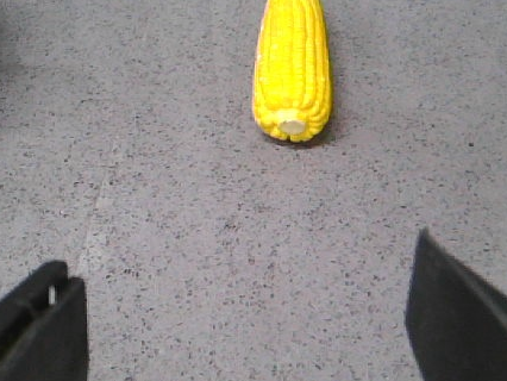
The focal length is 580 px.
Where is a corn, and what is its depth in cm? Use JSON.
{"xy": [292, 74], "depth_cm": 37.4}
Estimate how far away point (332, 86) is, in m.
0.43
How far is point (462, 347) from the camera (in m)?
0.09
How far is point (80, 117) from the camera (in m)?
0.41
